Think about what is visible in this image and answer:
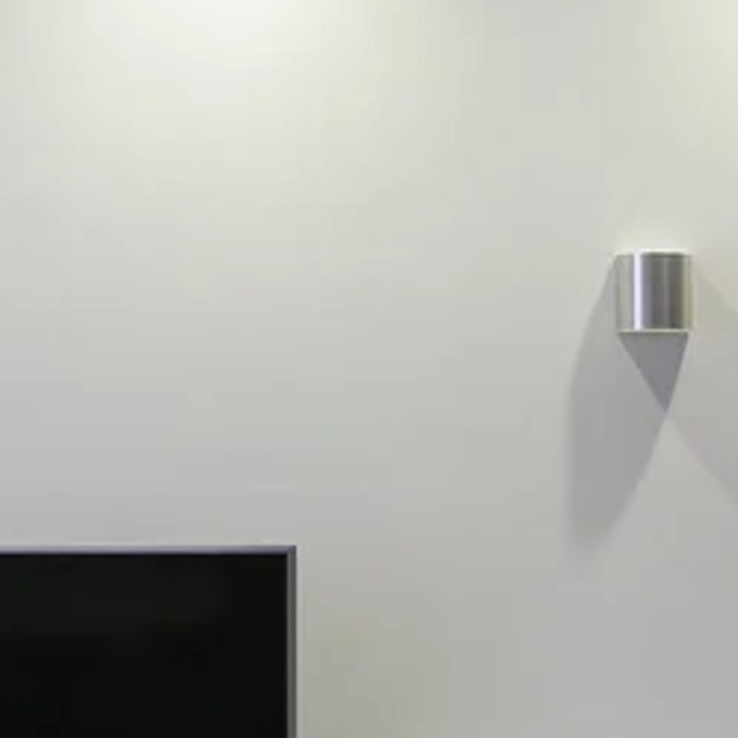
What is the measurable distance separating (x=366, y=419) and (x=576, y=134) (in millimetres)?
582

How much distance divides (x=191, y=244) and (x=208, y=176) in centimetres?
12

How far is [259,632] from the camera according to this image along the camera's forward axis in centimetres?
352

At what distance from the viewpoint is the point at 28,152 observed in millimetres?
3797

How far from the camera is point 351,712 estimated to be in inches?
145

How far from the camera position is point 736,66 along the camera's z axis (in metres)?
3.76

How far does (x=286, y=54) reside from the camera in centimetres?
378

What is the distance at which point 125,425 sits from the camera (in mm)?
3752

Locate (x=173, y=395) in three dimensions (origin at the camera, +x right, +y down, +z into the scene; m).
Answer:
(-0.32, 0.04, 3.75)

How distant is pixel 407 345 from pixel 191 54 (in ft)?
1.96

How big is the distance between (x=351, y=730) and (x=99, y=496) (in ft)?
1.86

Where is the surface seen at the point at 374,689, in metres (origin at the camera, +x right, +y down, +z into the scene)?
(0.01, 0.53, 3.70)

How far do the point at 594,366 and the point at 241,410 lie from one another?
23.1 inches

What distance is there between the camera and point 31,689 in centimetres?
353

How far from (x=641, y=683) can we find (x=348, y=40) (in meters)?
1.16

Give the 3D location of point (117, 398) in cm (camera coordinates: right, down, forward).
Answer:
(-42, 5, 375)

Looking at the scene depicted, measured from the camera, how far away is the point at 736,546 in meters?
3.69

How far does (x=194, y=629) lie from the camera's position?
3.53m
